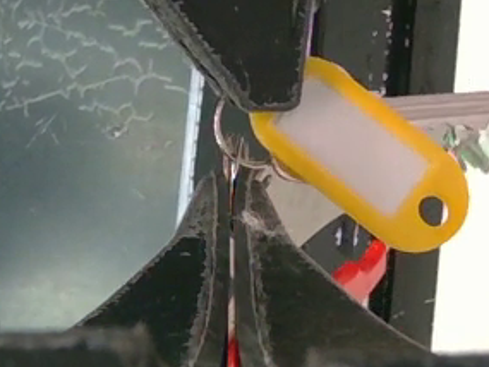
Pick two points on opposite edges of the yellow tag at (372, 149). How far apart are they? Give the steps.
Real size ~ 2.1 cm
Opposite edges: (333, 199), (399, 116)
Size in the image = sqrt((399 - 333)**2 + (199 - 116)**2) = 106 px
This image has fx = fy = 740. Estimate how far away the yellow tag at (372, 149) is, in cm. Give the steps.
Depth = focal length * real size / size in the image = 740 * 2.1 / 106 = 14.7 cm
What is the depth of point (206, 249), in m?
0.103
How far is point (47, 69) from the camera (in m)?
0.534
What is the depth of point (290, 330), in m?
0.076
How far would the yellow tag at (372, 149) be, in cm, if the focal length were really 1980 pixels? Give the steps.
Depth = focal length * real size / size in the image = 1980 * 2.1 / 106 = 39.2 cm
